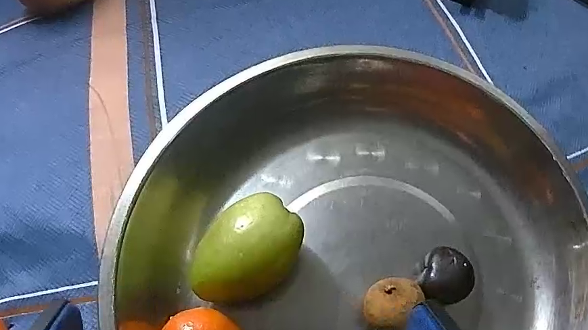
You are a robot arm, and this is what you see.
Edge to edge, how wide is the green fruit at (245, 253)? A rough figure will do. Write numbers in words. five centimetres
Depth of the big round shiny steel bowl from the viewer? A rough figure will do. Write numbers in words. twenty-one centimetres
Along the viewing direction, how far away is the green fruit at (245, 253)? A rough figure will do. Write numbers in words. sixteen centimetres
